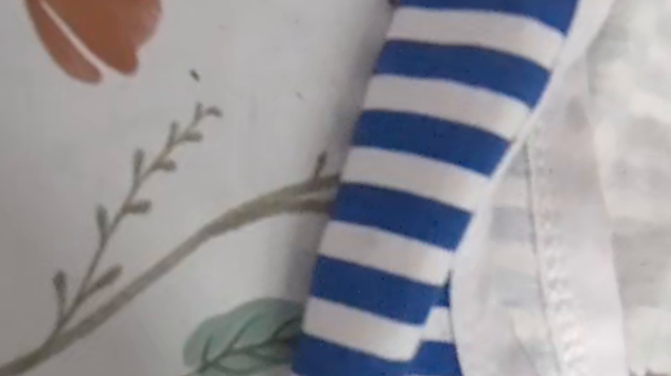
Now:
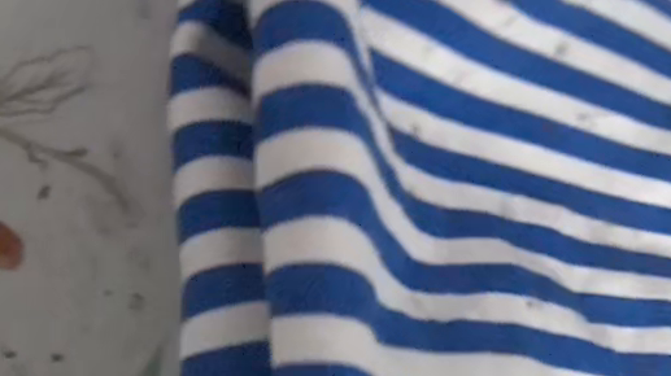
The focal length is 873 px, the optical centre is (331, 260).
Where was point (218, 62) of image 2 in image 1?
out of view
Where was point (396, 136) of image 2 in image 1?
out of view
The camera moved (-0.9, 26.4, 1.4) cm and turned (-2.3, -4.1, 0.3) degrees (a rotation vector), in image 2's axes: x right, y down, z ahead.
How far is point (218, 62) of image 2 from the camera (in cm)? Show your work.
Match in image 1: out of view, so can't triangulate
Depth ≈ 11.7 cm
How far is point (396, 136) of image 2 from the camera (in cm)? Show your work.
Match in image 1: out of view, so can't triangulate
Depth ≈ 13.3 cm
